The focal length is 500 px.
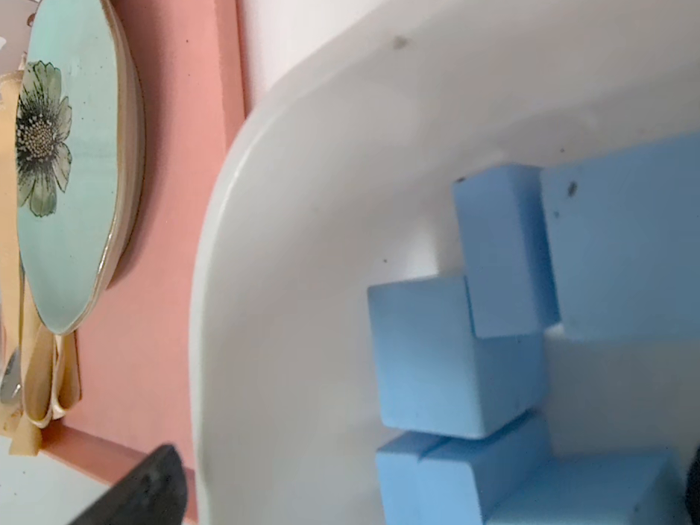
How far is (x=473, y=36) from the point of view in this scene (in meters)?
0.07

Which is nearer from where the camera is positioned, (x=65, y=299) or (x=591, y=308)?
(x=591, y=308)

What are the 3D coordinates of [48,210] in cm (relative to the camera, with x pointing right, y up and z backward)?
(-20.3, 3.7, -38.7)

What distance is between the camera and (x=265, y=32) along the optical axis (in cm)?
20.6

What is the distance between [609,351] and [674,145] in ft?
0.17

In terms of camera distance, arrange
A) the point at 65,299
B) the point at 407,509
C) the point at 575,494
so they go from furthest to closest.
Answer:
the point at 65,299 > the point at 407,509 > the point at 575,494

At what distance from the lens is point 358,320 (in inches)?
5.09

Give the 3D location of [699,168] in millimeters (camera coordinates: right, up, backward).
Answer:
(52, 13, -66)

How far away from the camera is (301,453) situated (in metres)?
0.12

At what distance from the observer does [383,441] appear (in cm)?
13.5

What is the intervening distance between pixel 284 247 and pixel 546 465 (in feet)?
0.24

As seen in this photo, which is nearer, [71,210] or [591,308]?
[591,308]

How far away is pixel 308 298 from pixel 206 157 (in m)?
0.14

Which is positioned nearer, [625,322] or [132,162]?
[625,322]

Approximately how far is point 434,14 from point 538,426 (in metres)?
0.09

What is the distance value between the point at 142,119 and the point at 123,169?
0.04 meters

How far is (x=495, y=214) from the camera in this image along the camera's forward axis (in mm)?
96

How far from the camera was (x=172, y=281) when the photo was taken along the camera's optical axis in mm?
273

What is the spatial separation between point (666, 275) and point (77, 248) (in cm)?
34.8

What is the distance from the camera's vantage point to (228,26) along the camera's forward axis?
0.21 meters

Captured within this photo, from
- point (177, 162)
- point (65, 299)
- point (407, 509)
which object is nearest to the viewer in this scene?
point (407, 509)

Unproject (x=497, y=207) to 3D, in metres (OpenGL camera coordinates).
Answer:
(0.029, 0.010, -0.095)

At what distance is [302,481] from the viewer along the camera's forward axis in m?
0.12
